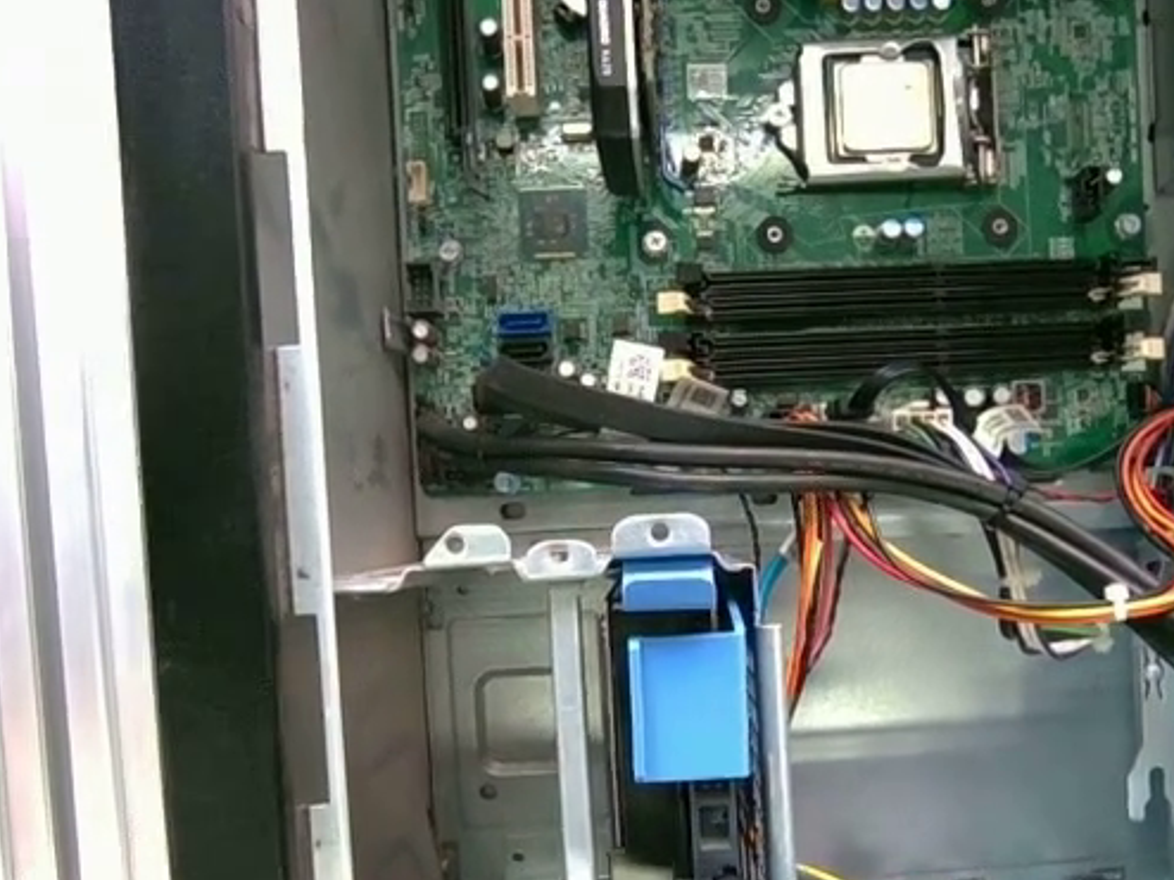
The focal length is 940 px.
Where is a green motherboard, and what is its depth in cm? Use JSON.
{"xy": [514, 222], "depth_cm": 30.4}
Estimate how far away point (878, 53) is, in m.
0.303
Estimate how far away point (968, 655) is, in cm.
33.3
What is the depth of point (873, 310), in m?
0.304
